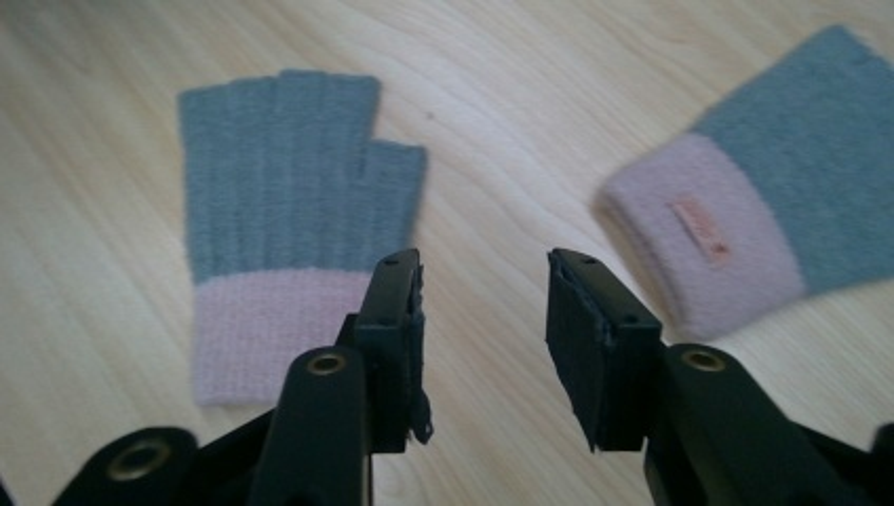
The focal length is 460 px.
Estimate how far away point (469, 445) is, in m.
0.184
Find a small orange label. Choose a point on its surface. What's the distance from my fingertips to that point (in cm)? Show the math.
Where the fingertips would meet: at (482, 279), depth: about 11.2 cm
Small orange label: at (703, 228), depth: about 18.4 cm
Ahead = object depth - fingertip depth = 18.4 - 11.2 = 7.2 cm
Right of the fingertips: about 9.5 cm
Down from the fingertips: about -1.6 cm
Distance = sqrt(ahead^2 + right^2 + down^2) = sqrt(7.2^2 + 9.5^2 + (-1.6)^2) = 12.0 cm
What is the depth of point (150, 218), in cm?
20.8
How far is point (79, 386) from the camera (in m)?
0.191
